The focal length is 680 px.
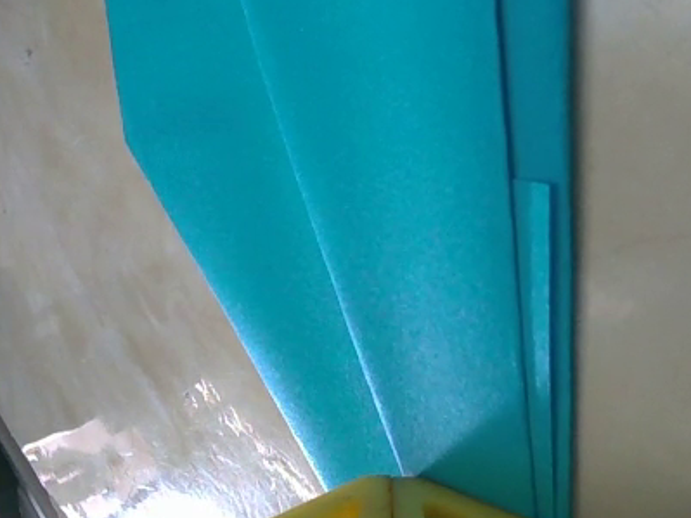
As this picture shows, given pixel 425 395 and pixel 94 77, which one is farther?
pixel 94 77

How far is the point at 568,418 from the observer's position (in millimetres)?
69

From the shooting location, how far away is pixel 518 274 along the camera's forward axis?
2.68 inches

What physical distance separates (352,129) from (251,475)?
78 millimetres

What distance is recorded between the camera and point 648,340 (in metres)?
0.061

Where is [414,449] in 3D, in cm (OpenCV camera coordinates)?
(0.9, 2.5, 8.8)

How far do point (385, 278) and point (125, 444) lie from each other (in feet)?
0.428

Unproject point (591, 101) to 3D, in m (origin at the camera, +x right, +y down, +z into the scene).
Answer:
(0.022, -0.014, 0.060)

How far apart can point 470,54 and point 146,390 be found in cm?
12.6

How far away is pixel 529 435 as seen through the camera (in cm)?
7.3

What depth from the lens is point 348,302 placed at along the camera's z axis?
9.1cm

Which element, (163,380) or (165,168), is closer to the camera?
(165,168)

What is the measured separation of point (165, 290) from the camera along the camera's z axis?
0.142 meters

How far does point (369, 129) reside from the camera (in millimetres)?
79

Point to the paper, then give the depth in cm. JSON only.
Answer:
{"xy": [352, 148], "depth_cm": 8.2}

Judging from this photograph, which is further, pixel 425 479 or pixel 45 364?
pixel 45 364

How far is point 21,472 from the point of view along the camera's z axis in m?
0.307
